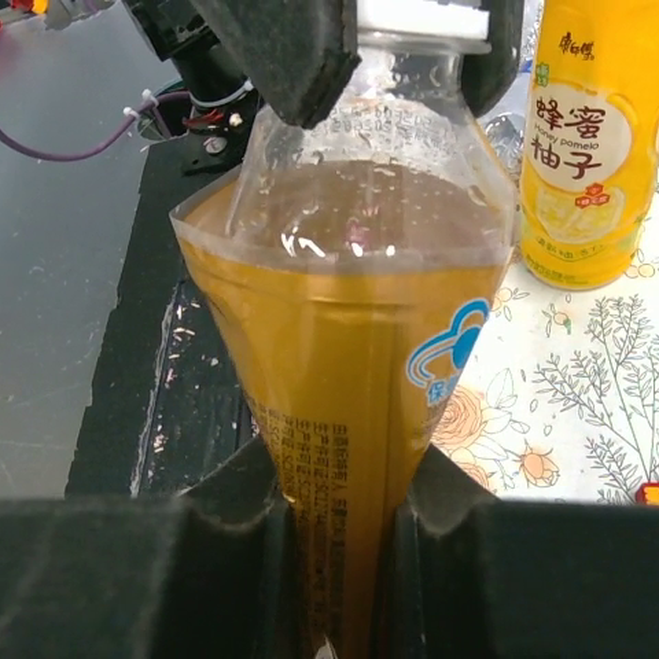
**Question:** In the picture, is moving to the bottle at x=606, y=62 from the centre a move away from or towards the left edge?
**Answer:** Away from.

**Question:** To measure how far the bottle at x=606, y=62 is from the gripper, holding the tape's zero end at the gripper, which way would the tape run as seen from the camera, right or left?
**Answer:** Right.

